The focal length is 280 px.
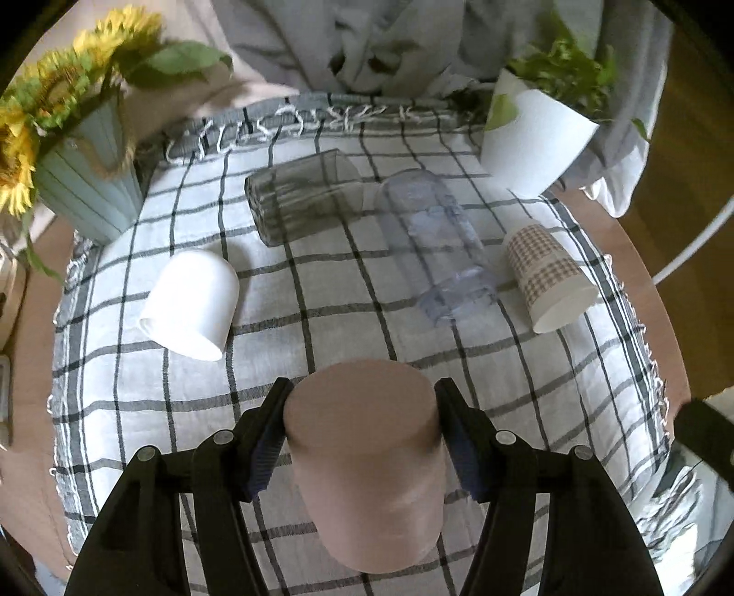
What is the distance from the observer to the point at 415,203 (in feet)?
0.637

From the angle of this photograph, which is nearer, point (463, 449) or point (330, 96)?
point (463, 449)

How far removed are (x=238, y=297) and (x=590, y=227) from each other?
0.495m

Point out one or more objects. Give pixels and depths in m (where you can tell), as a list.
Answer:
- plaid paper cup (545, 278): 0.197 m
- white cup (190, 306): 0.153 m
- dusty-pink cup (368, 463): 0.075 m
- smoky grey glass (302, 198)
- white potted plant (531, 138): 0.240 m
- clear bluish glass (436, 248)

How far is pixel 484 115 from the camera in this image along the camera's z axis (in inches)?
13.45

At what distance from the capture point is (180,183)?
0.921 ft

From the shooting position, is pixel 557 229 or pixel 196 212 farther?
pixel 557 229

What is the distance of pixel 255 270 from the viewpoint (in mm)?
234

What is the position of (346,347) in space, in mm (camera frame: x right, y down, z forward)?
(-13, 27, 210)

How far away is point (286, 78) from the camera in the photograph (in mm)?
310

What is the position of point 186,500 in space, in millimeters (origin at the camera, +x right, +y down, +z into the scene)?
(-133, 141, 143)

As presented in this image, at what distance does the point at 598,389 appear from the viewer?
0.209 meters

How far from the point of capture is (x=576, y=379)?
0.212 metres

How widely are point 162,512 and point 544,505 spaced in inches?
10.34

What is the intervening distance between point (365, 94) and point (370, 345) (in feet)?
1.225

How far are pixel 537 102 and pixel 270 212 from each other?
299 mm

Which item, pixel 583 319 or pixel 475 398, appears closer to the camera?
pixel 475 398

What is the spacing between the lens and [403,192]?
7.88 inches
